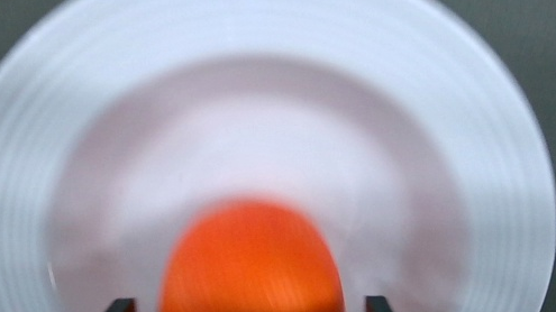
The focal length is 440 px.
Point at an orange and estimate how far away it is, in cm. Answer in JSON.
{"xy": [251, 296], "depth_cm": 13.6}
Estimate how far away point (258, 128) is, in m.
0.172
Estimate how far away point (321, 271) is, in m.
0.148
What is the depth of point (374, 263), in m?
0.188
